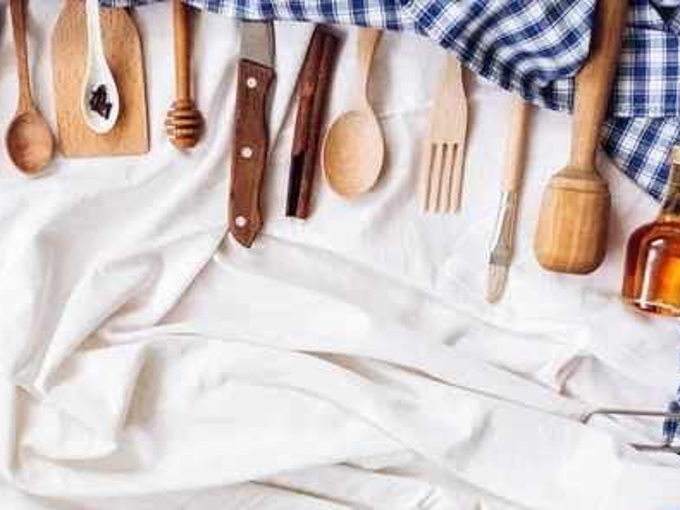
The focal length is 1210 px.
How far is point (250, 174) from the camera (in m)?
0.774
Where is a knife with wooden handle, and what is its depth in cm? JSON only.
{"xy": [250, 130], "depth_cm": 76.8}
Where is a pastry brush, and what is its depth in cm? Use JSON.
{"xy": [508, 199], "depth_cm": 76.2}
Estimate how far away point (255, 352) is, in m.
0.782
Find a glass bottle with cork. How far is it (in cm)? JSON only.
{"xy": [667, 247], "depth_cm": 73.7}
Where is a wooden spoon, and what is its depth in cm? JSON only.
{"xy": [355, 131], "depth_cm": 77.0}
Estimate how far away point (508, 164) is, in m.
0.759
